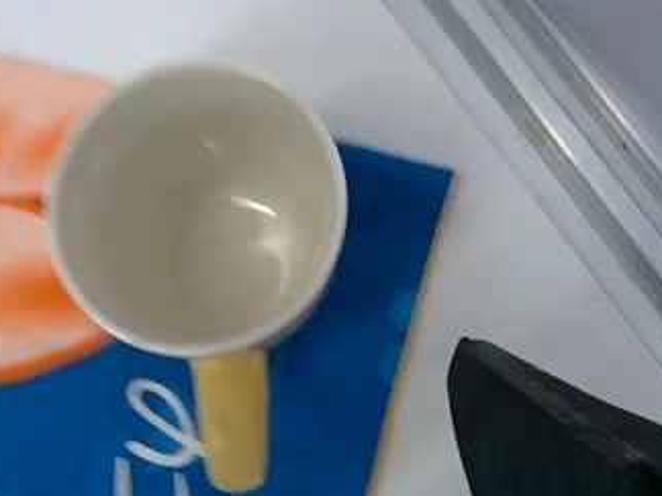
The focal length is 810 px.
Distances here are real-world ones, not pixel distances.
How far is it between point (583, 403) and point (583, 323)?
7.95 inches

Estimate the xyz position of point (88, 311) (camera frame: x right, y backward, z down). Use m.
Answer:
(-0.062, -0.200, 0.016)

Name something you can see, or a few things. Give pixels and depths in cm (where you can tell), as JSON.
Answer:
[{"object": "yellow handle", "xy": [231, 419]}, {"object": "white mug", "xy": [199, 209], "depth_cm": 30.6}]

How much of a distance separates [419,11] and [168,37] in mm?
103

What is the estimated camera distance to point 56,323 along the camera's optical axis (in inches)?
11.63

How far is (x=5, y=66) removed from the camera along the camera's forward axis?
0.31 metres

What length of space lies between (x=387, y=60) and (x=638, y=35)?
90 millimetres

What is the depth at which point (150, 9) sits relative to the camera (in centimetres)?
32.3

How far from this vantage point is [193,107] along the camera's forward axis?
0.769 ft

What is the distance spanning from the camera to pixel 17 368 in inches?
11.50

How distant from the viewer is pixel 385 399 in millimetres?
297

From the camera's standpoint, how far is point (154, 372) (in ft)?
0.96

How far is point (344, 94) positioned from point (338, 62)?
0.045 feet

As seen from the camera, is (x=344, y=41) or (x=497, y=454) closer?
(x=497, y=454)

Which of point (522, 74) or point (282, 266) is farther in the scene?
point (522, 74)

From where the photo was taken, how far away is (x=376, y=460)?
295 millimetres

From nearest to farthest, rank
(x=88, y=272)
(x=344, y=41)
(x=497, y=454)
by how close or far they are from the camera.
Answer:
(x=497, y=454)
(x=88, y=272)
(x=344, y=41)

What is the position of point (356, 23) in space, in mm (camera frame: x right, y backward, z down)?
(9, -324, -89)
